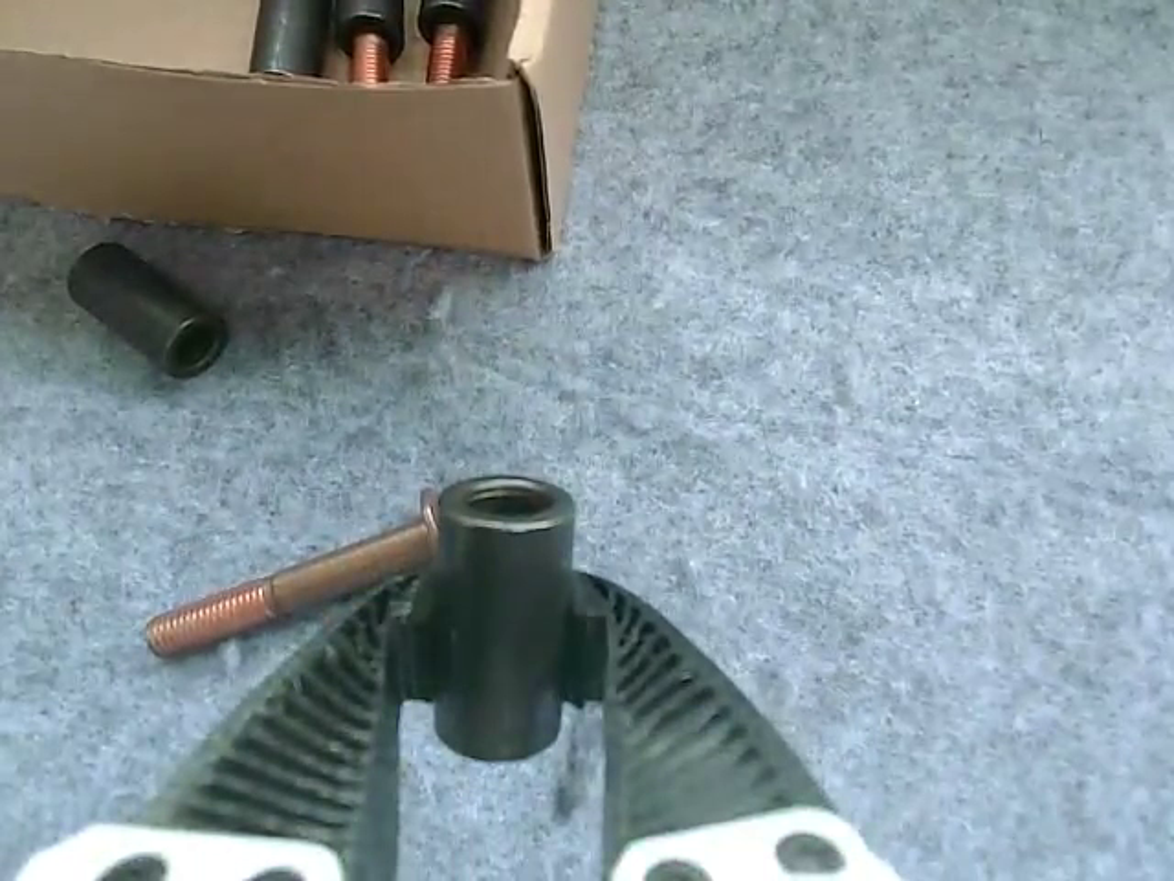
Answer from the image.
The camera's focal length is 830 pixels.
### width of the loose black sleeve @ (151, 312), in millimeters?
That'd be about 18mm.

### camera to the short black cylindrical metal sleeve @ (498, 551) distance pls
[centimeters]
Maybe 10.8cm.

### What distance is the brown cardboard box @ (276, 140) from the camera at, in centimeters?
About 16.9cm from the camera.

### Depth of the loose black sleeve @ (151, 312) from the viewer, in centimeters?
Maybe 19.1cm.

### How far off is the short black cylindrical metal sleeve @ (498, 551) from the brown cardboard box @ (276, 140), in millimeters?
I'd say 108mm.

